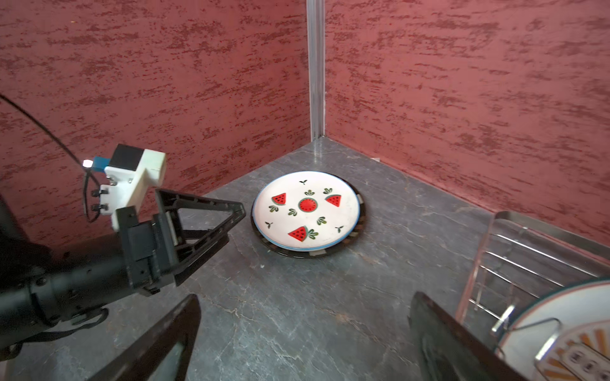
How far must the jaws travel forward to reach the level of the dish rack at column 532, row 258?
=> Looks like 19.0 centimeters.
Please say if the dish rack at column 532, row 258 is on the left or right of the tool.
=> Looks like right.
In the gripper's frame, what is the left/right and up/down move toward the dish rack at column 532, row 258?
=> Go 37.2 centimeters right and 16.4 centimeters down.
